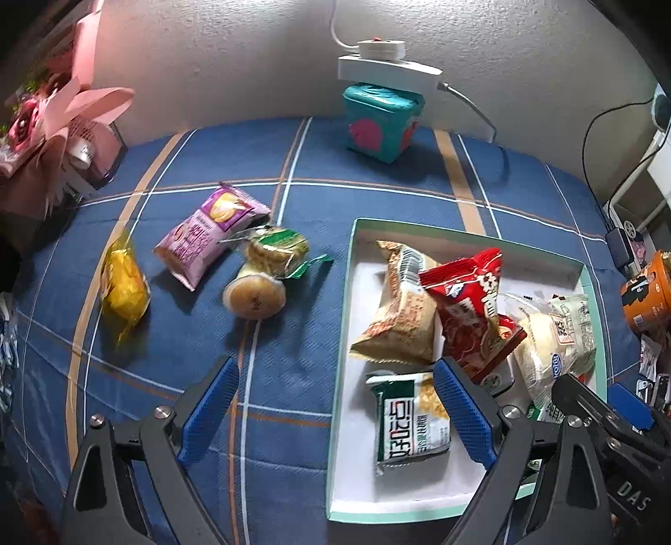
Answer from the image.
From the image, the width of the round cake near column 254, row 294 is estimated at 49 mm.
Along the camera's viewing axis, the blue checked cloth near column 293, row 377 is 186 mm out.
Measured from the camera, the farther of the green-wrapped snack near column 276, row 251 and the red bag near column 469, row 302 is the green-wrapped snack.
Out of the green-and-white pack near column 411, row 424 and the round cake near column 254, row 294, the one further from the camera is the round cake.
